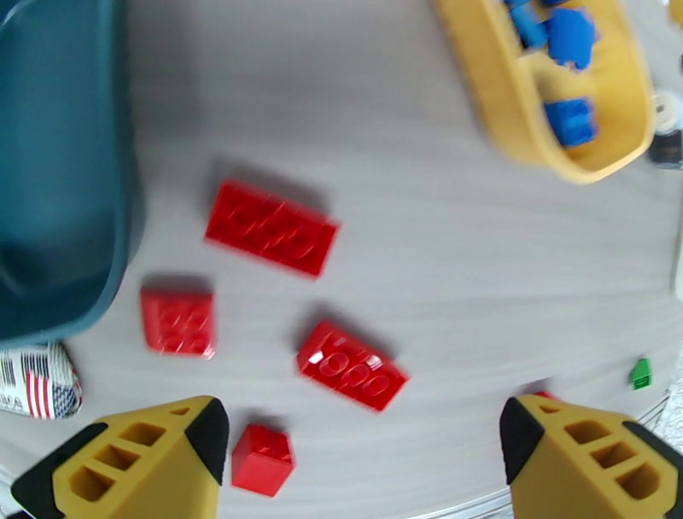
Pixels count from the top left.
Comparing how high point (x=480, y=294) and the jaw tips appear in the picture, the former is higher.
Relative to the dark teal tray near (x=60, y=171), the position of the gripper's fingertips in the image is lower.
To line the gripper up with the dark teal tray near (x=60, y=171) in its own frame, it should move 17.6 cm left and 5.7 cm up.
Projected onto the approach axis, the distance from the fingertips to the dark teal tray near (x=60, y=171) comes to 9.9 cm.
